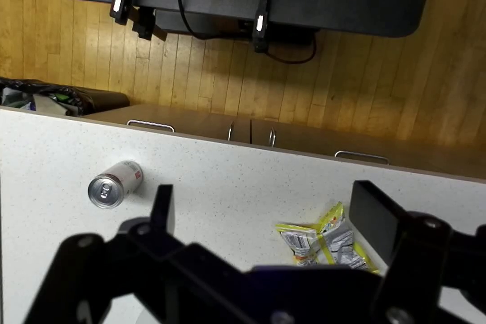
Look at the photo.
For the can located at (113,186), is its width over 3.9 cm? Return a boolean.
true
